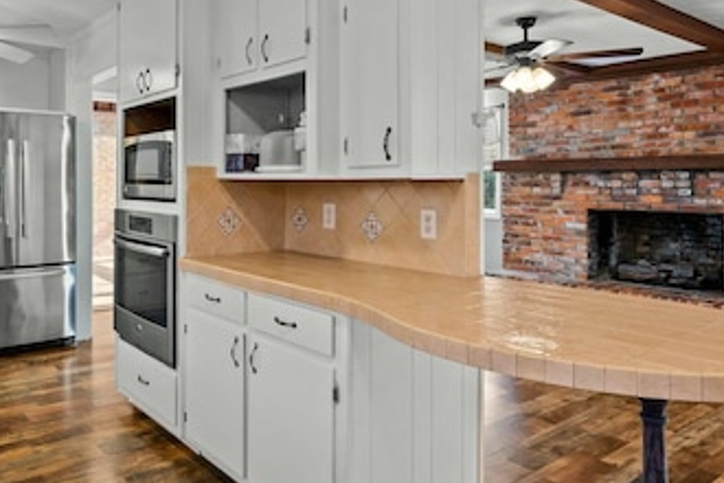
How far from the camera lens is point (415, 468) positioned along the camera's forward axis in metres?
2.27

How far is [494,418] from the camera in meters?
3.65

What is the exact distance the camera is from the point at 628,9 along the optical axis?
4.07 metres

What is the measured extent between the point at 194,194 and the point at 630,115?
480cm

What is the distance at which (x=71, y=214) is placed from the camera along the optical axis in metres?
4.30

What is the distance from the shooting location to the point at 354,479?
205 cm

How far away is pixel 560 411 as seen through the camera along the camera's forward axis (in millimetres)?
3830

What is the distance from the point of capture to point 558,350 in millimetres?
1453

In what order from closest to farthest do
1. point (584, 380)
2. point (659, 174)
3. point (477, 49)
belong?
1. point (584, 380)
2. point (477, 49)
3. point (659, 174)

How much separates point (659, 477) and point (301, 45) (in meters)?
1.75

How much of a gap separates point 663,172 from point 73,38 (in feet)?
16.7

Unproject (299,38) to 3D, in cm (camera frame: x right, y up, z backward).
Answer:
(-25, 80, -241)

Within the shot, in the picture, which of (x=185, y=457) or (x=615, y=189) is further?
(x=615, y=189)

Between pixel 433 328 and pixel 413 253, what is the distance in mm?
985

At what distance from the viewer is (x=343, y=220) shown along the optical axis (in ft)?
9.57

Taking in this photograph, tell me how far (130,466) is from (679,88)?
5510 millimetres

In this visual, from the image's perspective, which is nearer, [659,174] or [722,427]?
[722,427]

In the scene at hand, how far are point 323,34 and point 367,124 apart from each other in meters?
0.40

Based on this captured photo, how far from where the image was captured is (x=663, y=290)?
6076 mm

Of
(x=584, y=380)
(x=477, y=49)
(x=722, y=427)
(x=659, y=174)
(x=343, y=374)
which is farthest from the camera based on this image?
(x=659, y=174)

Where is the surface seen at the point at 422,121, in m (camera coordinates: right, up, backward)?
(0.19, 0.42, -2.22)

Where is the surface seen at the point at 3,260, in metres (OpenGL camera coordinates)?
(-2.52, -0.14, -4.03)

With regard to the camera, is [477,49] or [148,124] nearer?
[477,49]
